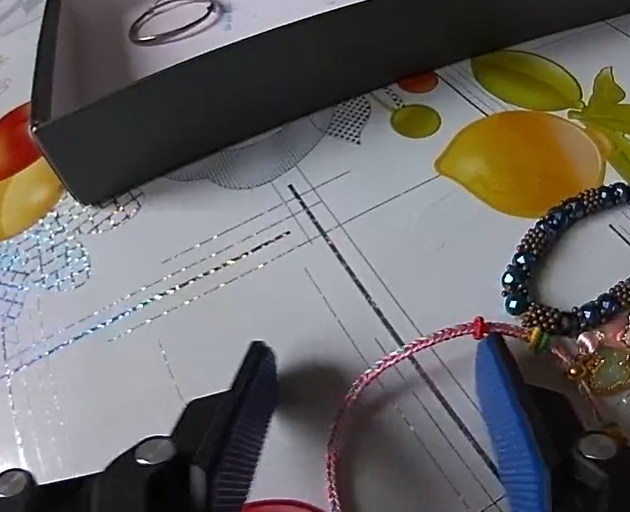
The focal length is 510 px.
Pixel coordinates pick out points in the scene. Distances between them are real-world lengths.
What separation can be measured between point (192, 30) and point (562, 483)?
0.818 feet

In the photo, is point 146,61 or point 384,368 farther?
point 146,61

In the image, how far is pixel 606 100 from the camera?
0.576ft

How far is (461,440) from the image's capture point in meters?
0.114

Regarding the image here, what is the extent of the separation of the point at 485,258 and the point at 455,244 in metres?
0.010

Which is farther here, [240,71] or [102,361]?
[240,71]

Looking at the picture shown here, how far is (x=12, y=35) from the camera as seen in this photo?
0.295 meters

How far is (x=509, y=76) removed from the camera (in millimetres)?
191

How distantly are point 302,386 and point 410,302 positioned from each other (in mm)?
37

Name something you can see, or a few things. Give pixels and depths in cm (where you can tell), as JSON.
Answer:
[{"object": "dark tray", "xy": [344, 55], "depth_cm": 17.4}, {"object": "pink cord bracelet", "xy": [378, 408]}, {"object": "glossy fruit-print cloth", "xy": [179, 258], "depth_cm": 15.9}, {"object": "dark blue bead bracelet", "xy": [593, 258]}]

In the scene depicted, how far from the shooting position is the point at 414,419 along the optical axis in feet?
0.391

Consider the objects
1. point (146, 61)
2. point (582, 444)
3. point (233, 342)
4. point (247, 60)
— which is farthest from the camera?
point (146, 61)

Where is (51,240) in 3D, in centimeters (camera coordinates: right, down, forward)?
(-9.8, -0.4, 17.2)

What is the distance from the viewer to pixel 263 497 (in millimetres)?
113

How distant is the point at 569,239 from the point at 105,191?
15.8 centimetres

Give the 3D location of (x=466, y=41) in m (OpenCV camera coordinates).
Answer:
(0.061, -0.089, 0.191)

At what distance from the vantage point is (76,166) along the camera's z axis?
0.161 m

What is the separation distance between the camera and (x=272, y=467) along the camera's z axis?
11.7 cm
